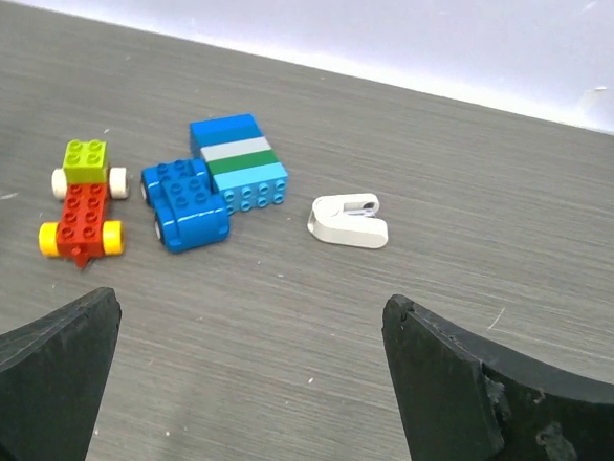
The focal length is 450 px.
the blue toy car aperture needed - 0.056 meters
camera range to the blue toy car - 0.364 meters
